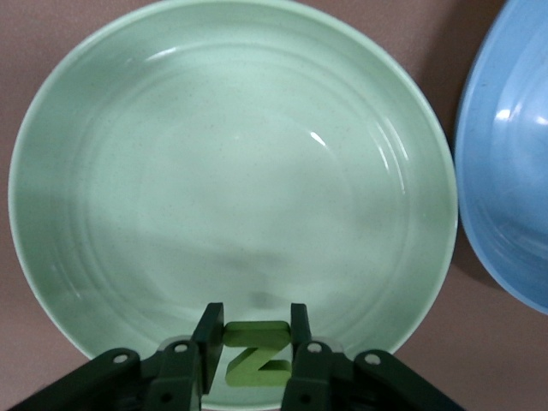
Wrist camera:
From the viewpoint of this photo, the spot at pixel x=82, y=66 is 5 inches away.
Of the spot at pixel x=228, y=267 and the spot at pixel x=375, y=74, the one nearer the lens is the spot at pixel x=375, y=74.
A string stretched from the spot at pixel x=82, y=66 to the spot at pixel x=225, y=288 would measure 5 inches.
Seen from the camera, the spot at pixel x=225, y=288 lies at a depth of 7 inches.
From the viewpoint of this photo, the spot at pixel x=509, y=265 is 6 inches away.
